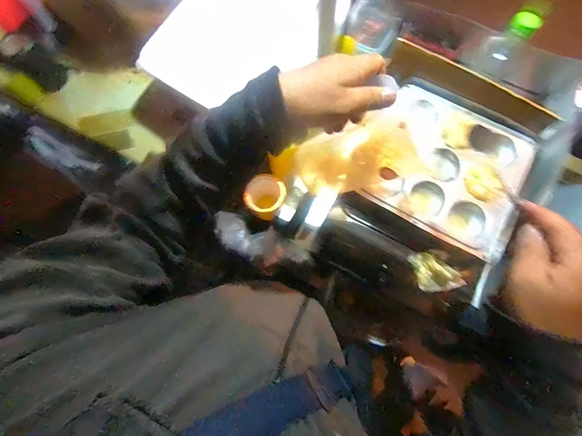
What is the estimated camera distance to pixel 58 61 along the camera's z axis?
0.65m

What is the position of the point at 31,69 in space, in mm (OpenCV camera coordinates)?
(-581, -334, 628)

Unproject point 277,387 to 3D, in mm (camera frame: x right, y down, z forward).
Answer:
(-13, 159, 262)

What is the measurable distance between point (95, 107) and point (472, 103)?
86.1cm

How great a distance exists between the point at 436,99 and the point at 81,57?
79.0 cm

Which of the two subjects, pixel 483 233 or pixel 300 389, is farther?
pixel 483 233

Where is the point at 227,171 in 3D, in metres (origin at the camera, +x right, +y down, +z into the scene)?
(-0.072, -0.053, 0.319)

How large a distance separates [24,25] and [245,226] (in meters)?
0.65

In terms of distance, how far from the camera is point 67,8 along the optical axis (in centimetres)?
59.8

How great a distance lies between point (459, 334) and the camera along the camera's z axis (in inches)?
15.70

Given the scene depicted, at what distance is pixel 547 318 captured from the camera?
0.841ft

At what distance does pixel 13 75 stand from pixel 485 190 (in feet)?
3.20

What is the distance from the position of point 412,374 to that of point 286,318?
0.21m

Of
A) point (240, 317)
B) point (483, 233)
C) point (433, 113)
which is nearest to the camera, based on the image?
point (240, 317)

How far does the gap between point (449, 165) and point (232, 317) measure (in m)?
0.42

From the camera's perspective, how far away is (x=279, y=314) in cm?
37.5

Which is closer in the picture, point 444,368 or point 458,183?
point 444,368

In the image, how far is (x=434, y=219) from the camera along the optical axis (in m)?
0.45

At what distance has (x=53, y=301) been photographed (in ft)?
0.69

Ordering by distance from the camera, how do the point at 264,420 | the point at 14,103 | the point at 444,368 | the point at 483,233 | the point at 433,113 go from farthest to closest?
1. the point at 14,103
2. the point at 433,113
3. the point at 483,233
4. the point at 444,368
5. the point at 264,420

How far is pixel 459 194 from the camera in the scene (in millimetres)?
460

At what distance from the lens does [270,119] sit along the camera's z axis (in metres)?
0.30
